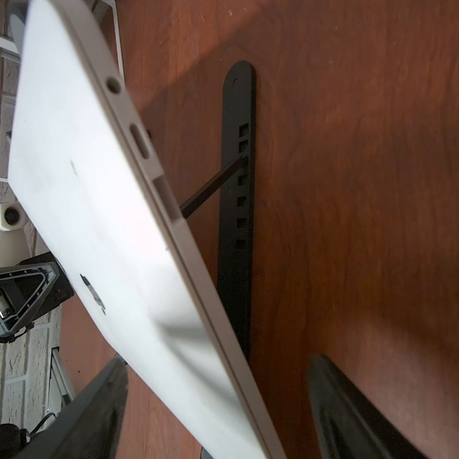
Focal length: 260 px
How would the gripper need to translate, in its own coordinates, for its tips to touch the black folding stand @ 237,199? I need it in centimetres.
1.1cm to the right, 2.1cm up, 11.0cm forward
